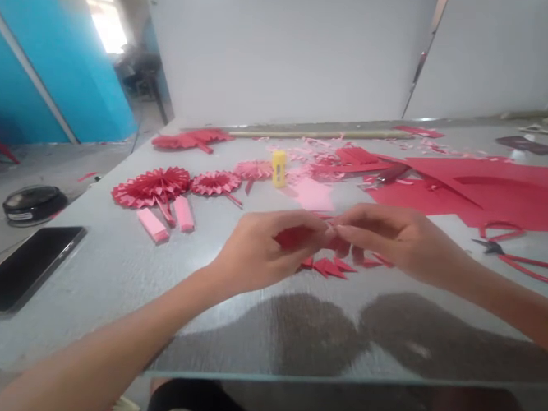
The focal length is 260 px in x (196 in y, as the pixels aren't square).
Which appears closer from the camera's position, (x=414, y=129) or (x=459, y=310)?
(x=459, y=310)

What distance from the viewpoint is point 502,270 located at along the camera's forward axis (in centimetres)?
36.8

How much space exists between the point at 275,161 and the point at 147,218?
0.261m

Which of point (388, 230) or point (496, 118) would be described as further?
point (496, 118)

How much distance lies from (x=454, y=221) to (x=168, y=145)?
27.70 inches

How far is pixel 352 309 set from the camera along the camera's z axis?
318mm

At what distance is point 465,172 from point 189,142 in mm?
687

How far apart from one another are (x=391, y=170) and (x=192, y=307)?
0.527 metres

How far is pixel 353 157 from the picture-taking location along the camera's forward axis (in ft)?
2.117

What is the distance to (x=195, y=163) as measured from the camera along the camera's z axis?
0.632 meters

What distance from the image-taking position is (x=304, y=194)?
51.4cm

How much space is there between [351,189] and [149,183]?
1.313 feet

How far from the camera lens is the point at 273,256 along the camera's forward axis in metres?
0.237

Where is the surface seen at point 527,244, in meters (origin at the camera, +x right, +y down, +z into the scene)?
(0.350, 0.068, 0.415)

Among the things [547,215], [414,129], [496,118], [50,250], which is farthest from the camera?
[496,118]

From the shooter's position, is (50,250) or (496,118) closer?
(50,250)

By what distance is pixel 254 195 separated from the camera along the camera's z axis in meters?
0.510

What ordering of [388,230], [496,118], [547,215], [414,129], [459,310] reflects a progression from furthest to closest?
[496,118] → [414,129] → [547,215] → [459,310] → [388,230]

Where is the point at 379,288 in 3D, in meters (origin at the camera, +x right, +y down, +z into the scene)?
(0.122, 0.127, 0.343)

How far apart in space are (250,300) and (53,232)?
37.1 cm

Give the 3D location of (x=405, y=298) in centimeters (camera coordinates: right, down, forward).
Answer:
(14.5, 13.6, 33.2)

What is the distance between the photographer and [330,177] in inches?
22.13

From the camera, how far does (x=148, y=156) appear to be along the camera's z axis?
0.673 m
